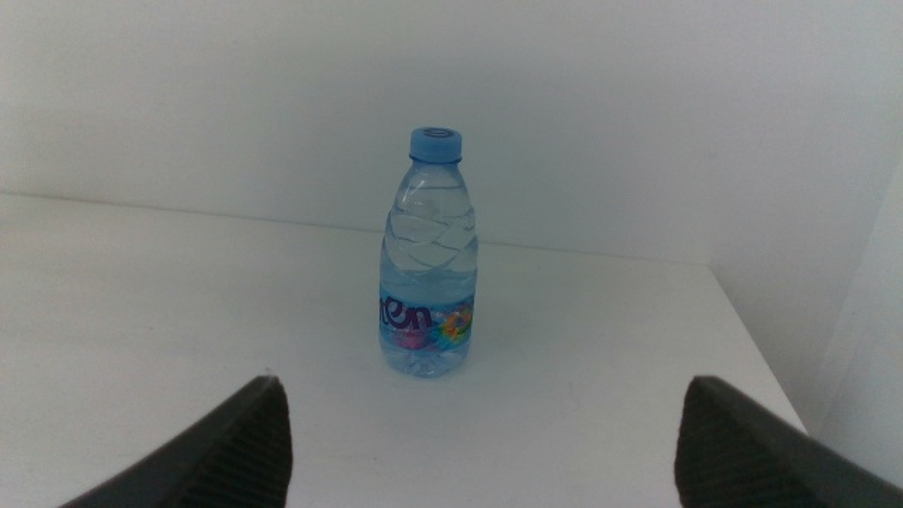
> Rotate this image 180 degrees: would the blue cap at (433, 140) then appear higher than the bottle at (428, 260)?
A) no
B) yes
A
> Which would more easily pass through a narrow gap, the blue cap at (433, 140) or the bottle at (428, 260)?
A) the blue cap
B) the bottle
A
